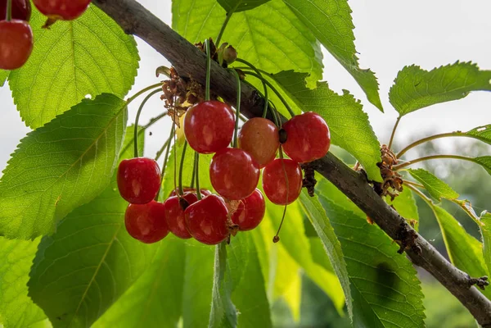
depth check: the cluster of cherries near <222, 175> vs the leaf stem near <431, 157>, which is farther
The leaf stem, it's more distant.
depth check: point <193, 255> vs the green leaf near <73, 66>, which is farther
Point <193, 255>, it's more distant.
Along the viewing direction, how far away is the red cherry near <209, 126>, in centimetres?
The red cherry near <209, 126> sits about 29.8 centimetres away.
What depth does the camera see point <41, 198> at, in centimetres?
Point <41, 198> sits about 33.7 centimetres away.
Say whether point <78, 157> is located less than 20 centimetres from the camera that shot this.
No.
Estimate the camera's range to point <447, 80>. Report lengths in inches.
13.1 inches or so.
